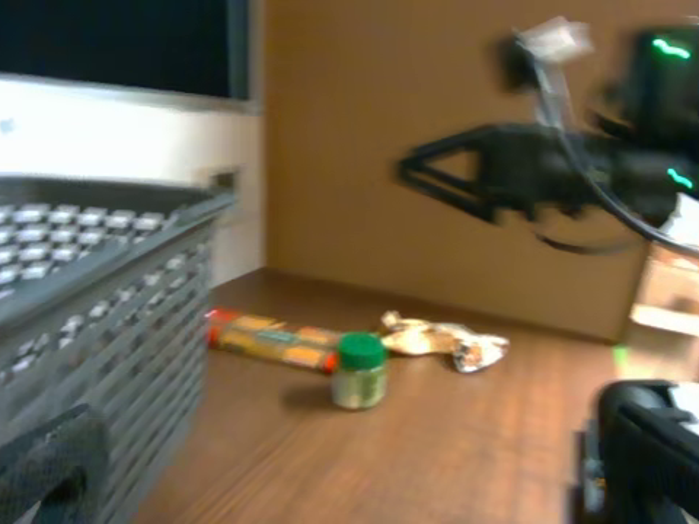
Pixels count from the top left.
What's the z-distance of pixel (174, 382) from the camera?
(A) 46 cm
(B) 25 cm
A
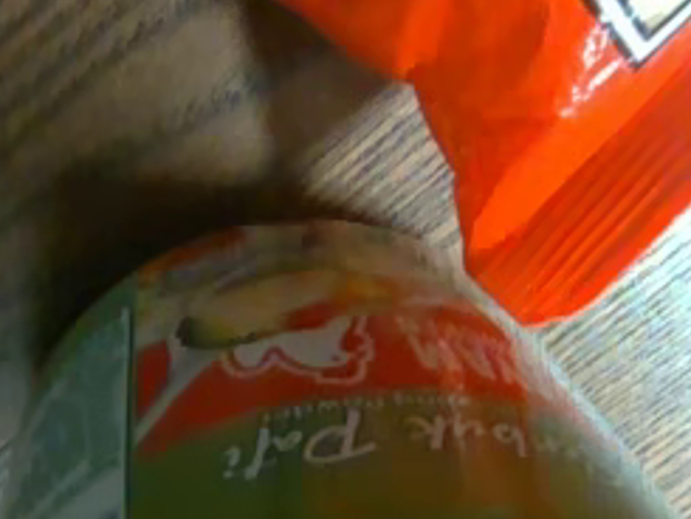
What's the z-distance of pixel (66, 212) from the camera?
(A) 17 cm
(B) 10 cm
(C) 47 cm
(D) 28 cm
B
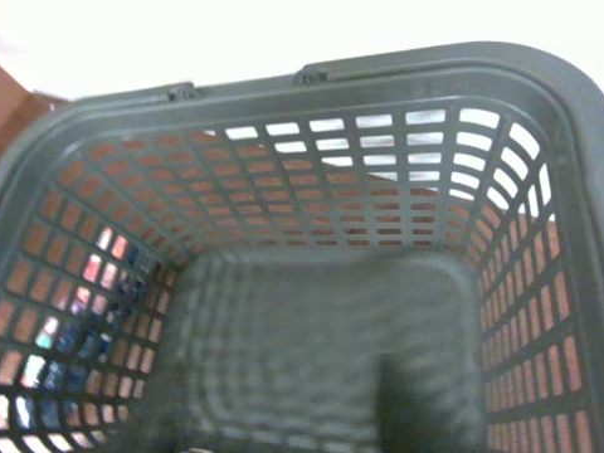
What's the z-distance of pixel (249, 34) from the camera?
(A) 44 cm
(B) 82 cm
A
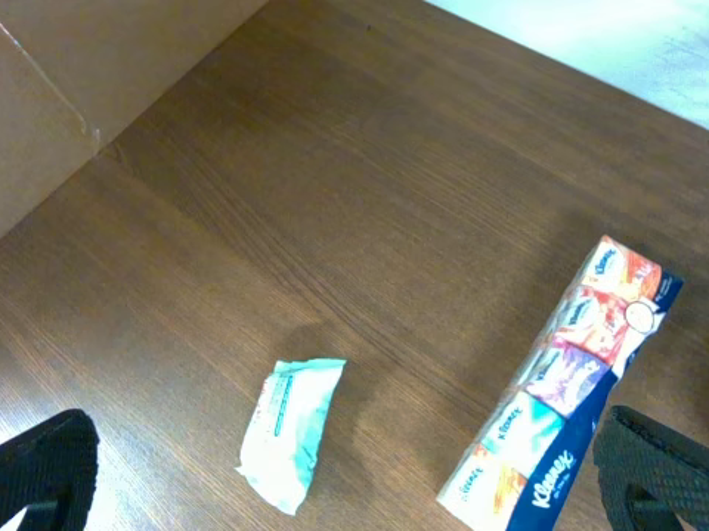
What's the z-distance of pixel (672, 313) from the camera?
(A) 90 cm
(B) 44 cm
B
